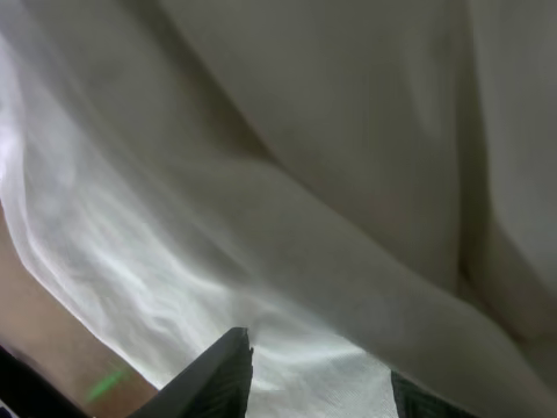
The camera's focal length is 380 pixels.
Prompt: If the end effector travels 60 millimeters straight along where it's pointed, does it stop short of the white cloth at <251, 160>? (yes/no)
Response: No

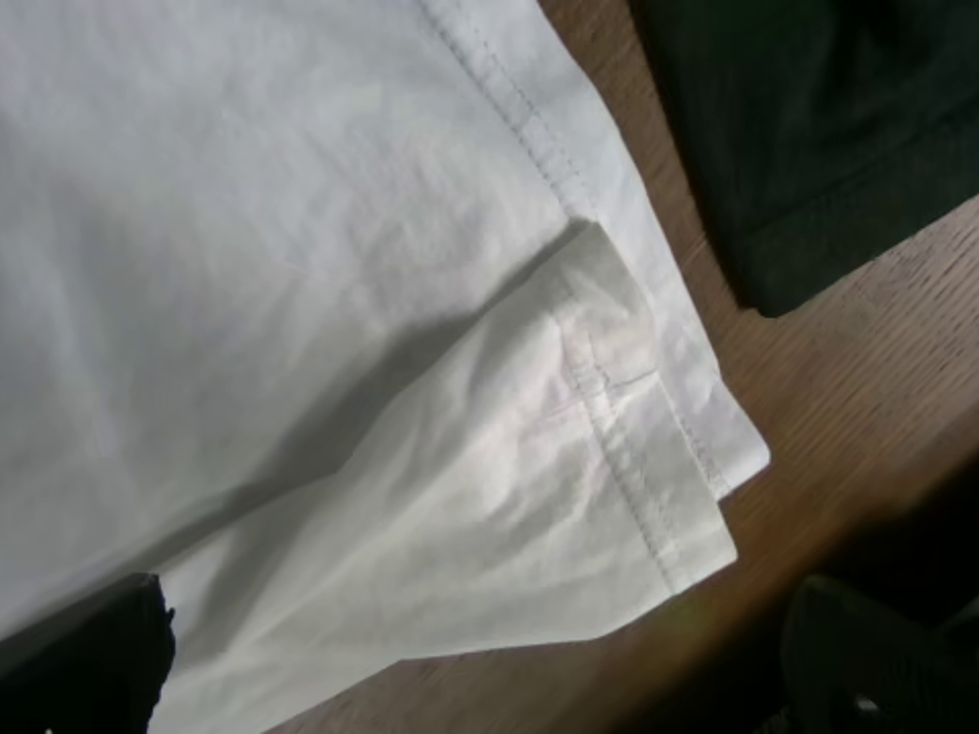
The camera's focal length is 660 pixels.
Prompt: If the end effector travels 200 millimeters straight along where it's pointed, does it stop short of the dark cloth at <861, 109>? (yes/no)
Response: No

